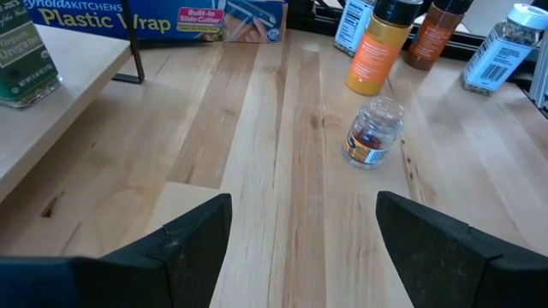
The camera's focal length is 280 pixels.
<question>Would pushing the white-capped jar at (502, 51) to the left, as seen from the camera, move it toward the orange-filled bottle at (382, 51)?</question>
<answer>Yes</answer>
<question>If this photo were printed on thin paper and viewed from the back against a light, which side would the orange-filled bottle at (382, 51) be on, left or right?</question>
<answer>Left</answer>
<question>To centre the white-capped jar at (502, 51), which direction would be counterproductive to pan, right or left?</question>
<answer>Left</answer>
